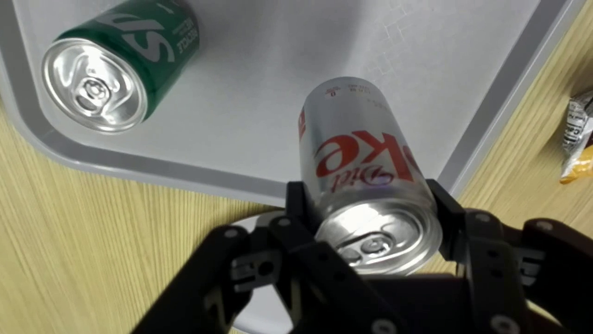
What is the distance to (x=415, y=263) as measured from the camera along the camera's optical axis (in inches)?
5.60

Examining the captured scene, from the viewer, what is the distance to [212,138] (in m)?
0.32

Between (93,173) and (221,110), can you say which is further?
(93,173)

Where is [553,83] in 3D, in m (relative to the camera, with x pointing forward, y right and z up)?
(0.277, 0.208, 0.065)

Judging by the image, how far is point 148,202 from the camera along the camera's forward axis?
14.59 inches

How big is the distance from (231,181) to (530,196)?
0.30m

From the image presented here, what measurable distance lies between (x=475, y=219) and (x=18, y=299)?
62.4cm

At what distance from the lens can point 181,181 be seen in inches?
12.97

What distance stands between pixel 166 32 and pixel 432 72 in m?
0.20

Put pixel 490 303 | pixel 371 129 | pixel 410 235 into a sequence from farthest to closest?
pixel 371 129 > pixel 410 235 > pixel 490 303

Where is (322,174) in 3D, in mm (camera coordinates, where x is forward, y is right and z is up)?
(144, 10, -5)

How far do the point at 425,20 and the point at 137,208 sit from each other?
0.34 m

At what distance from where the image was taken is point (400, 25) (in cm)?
25.3

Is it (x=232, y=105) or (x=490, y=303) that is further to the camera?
(x=232, y=105)

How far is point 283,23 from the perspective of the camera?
25.5 cm

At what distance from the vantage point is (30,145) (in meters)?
0.33

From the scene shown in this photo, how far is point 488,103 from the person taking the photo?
28.0cm

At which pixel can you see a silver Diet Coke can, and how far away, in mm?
(361, 163), 139 mm
